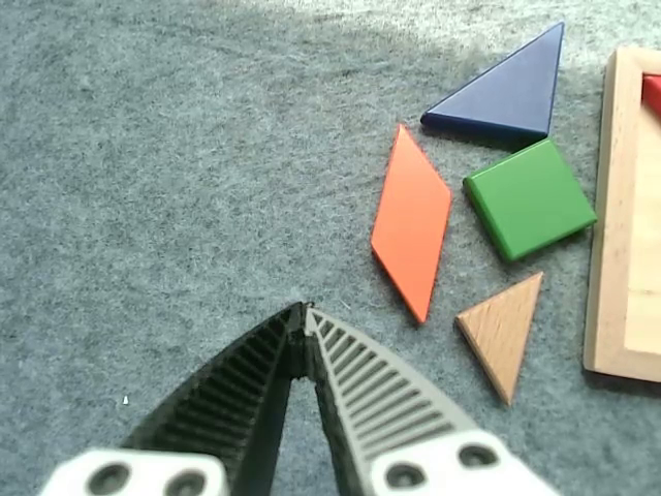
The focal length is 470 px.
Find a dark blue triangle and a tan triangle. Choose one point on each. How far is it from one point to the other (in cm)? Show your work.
Dark blue triangle: pixel (506, 103), depth ≈ 17.6 cm
Tan triangle: pixel (494, 326), depth ≈ 16.4 cm
Difference across the image ≈ 8.2 cm
Depth difference = 17.6 - 16.4 = 1.2 cm
Total distance = √(difference across the image² + depth difference²) = √(8.2² + 1.2²) = 8.3 cm
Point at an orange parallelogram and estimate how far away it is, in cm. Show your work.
Pixel: (414, 207)
Opposite edges: (375, 216), (444, 231)
Apparent size = √((444 - 375)² + (231 - 216)²) = 71 px
True size ≈ 2.5 cm
Depth = focal length × true size / apparent size = 470 × 2.5 / 71 = 16.5 cm
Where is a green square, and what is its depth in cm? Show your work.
Pixel: (529, 200)
Opposite edges: (483, 222), (574, 178)
Apparent size = √((574 - 483)² + (222 - 178)²) = 101 px
True size ≈ 3.6 cm
Depth = focal length × true size / apparent size = 470 × 3.6 / 101 = 16.8 cm
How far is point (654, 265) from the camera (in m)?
0.169
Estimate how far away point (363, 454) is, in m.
0.077
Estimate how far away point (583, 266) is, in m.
0.174
